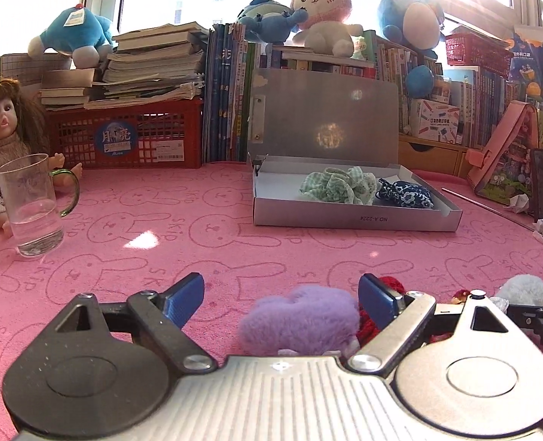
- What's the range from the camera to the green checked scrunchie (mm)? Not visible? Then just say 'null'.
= 365
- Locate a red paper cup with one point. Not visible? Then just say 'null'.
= null
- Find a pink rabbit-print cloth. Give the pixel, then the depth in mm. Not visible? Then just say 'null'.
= [168, 246], 288 millimeters
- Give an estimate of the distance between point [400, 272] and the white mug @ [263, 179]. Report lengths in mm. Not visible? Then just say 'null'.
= null
